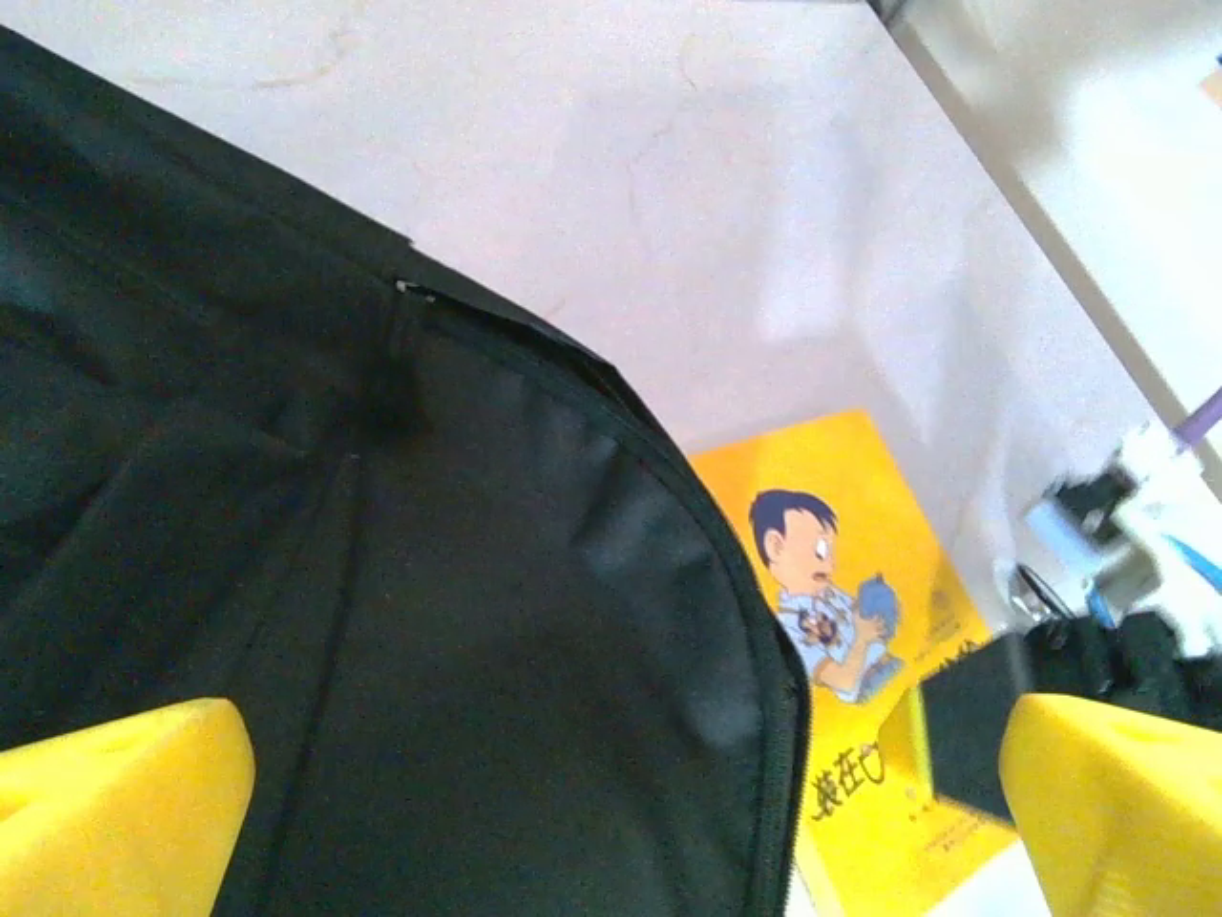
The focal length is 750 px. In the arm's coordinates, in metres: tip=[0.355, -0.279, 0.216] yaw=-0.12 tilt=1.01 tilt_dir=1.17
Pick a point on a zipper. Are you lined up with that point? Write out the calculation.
Zipper: pixel (787, 726)
Spot straight below the gripper: (425, 809)
Offset right in the picture ≈ 0.108 m
Offset up in the picture ≈ 0.024 m
Picture right, in the arm's axes = (cos(yaw), sin(yaw)) = (cos(-0.12), sin(-0.12)) = (0.993, -0.120)
Picture up, in the arm's axes = (-sin(yaw), cos(yaw)) = (0.120, 0.993)
Move = offset right · picture right + offset up · picture up = 0.108 · (0.993, -0.120) + 0.024 · (0.120, 0.993) = (0.110, 0.011) m
Goal = tip + move = (0.355, -0.279) + (0.110, 0.011) = (0.465, -0.268) m
Distance to move = √(0.110² + 0.011²) = 0.111 m
Lined up (within 0.02 m)? 0.111 ≥ 0.02, so no
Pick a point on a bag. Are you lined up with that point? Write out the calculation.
Bag: pixel (319, 488)
Spot straight below the gripper: (425, 809)
Offset right in the picture ≈ -0.043 m
Offset up in the picture ≈ 0.089 m
Picture right, in the arm's axes = (cos(yaw), sin(yaw)) = (cos(-0.12), sin(-0.12)) = (0.993, -0.120)
Picture up, in the arm's axes = (-sin(yaw), cos(yaw)) = (0.120, 0.993)
Move = offset right · picture right + offset up · picture up = -0.043 · (0.993, -0.120) + 0.089 · (0.120, 0.993) = (-0.032, 0.094) m
Goal = tip + move = (0.355, -0.279) + (-0.032, 0.094) = (0.323, -0.185) m
Distance to move = √((-0.032)² + 0.094²) = 0.099 m
Lined up (within 0.02 m)? 0.099 ≥ 0.02, so no
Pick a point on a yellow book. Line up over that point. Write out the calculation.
Yellow book: pixel (863, 591)
Spot straight below the gripper: (425, 809)
Offset right in the picture ≈ 0.210 m
Offset up in the picture ≈ 0.104 m
Picture right, in the arm's axes = (cos(yaw), sin(yaw)) = (cos(-0.12), sin(-0.12)) = (0.993, -0.120)
Picture up, in the arm's axes = (-sin(yaw), cos(yaw)) = (0.120, 0.993)
Move = offset right · picture right + offset up · picture up = 0.210 · (0.993, -0.120) + 0.104 · (0.120, 0.993) = (0.221, 0.078) m
Goal = tip + move = (0.355, -0.279) + (0.221, 0.078) = (0.576, -0.201) m
Distance to move = √(0.221² + 0.078²) = 0.234 m
Lined up before moving (within 0.02 m)? 0.234 ≥ 0.02, so no
